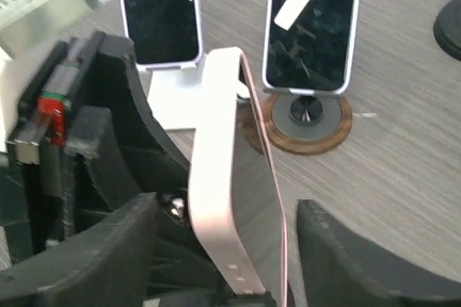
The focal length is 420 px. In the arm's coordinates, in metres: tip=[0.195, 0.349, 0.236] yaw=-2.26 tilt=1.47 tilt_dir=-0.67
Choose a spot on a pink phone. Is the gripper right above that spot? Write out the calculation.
Pink phone: at (224, 203)
Where the gripper would land: (224, 209)
Error right in the picture ≈ 0.006 m
Error up in the picture ≈ -0.016 m
Picture right, in the arm's axes = (cos(yaw), sin(yaw)) = (cos(-2.26), sin(-2.26)) = (-0.636, -0.772)
Picture up, in the arm's axes = (-sin(yaw), cos(yaw)) = (0.772, -0.636)
Move = error right × picture right + error up × picture up = 0.006 × (-0.636, -0.772) + (-0.016) × (0.772, -0.636) = (-0.016, 0.006) m
New position = tip + move = (0.195, 0.349) + (-0.016, 0.006) = (0.179, 0.355) m
Length of the move = √((-0.016)² + 0.006²) = 0.017 m
Lined up (within 0.02 m)? 0.017 < 0.02, so yes
